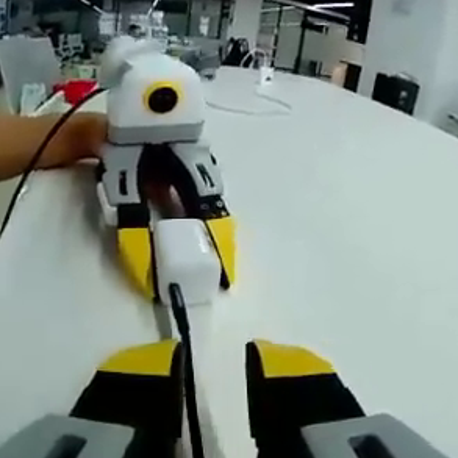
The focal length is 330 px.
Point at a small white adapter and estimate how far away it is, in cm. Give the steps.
Position in the image: (185, 252)
Endpoints: (187, 219), (187, 305)
Apparent size = 305 - 219 = 86 px
Actual size ~ 5.6 cm
Depth = focal length * actual size / apparent size = 330 * 5.6 / 86 = 21.5 cm
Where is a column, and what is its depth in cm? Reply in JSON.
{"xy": [435, 28], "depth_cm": 210.8}
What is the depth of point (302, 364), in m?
0.094
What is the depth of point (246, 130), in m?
0.576
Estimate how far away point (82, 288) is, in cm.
19.9
